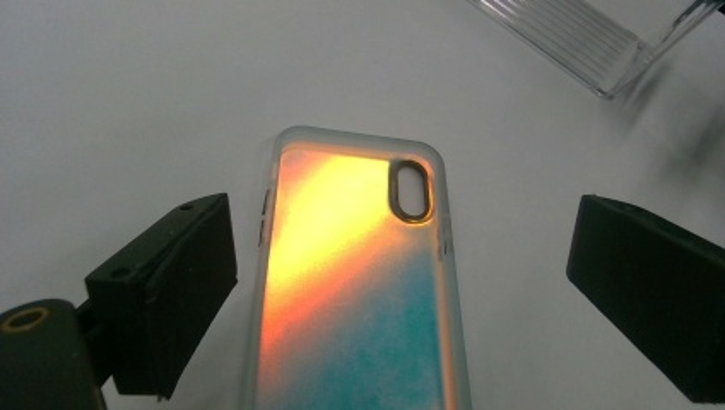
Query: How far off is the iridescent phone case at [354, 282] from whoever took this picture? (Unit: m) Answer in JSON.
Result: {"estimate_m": 0.142}
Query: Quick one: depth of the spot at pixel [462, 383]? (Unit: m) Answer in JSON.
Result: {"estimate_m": 0.134}
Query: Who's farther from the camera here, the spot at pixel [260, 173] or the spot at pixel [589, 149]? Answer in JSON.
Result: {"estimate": "spot at pixel [589, 149]"}
